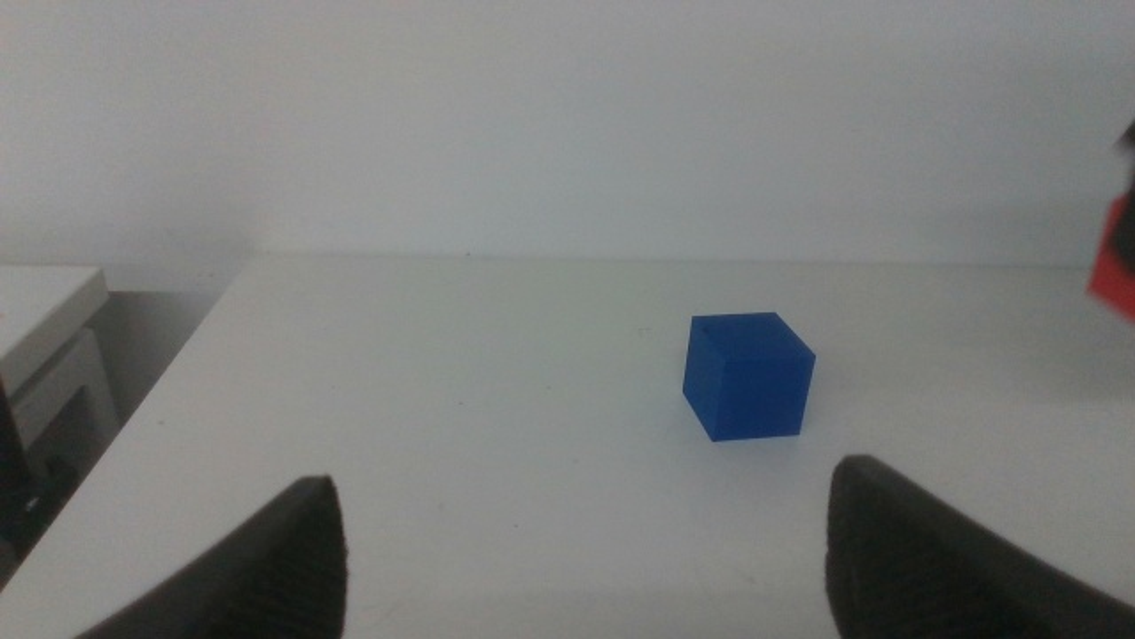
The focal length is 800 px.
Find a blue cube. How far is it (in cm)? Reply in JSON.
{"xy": [749, 375], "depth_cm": 42.2}
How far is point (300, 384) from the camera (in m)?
0.488
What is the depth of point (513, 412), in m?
0.466
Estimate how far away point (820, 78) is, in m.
0.608
